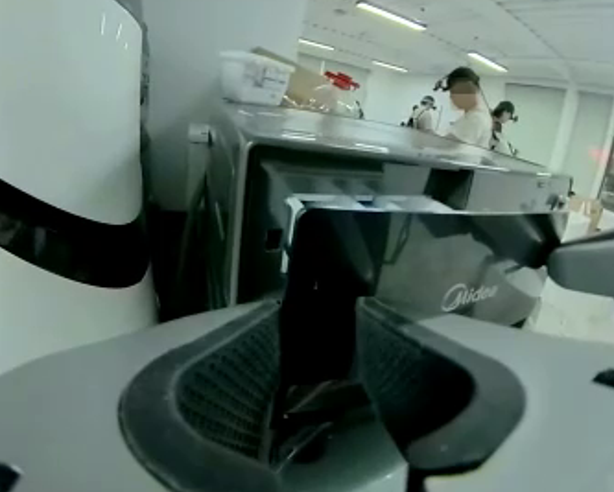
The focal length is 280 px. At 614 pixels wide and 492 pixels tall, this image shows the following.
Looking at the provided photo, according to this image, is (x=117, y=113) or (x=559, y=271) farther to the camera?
(x=117, y=113)

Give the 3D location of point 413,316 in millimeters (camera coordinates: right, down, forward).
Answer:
(37, 26, 97)

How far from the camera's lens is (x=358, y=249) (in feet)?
0.388

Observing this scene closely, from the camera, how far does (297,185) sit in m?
0.184

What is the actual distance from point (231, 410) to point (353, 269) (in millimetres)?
71

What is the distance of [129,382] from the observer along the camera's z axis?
0.066 meters

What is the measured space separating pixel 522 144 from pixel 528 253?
6800 mm

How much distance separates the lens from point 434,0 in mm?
2508

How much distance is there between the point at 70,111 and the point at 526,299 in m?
0.440

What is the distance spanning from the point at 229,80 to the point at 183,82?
103.8 cm

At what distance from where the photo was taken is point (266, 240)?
0.666 feet

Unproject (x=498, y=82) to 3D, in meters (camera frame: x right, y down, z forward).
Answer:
(4.394, -3.490, 4.699)

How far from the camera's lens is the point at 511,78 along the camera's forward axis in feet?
14.790

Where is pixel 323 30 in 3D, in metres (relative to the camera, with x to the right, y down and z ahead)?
(0.271, -3.819, 3.967)

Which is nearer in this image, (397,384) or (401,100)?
(397,384)

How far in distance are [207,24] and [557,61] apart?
571.5 centimetres

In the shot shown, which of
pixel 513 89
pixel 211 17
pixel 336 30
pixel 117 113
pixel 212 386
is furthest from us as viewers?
pixel 513 89

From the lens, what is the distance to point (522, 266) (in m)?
0.150

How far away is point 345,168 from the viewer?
0.183 m

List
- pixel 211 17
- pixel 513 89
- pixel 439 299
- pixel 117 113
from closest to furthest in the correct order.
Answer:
pixel 439 299
pixel 117 113
pixel 211 17
pixel 513 89

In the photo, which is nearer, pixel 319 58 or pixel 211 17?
pixel 211 17

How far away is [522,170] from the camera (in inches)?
10.56

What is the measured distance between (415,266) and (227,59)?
1.678 ft
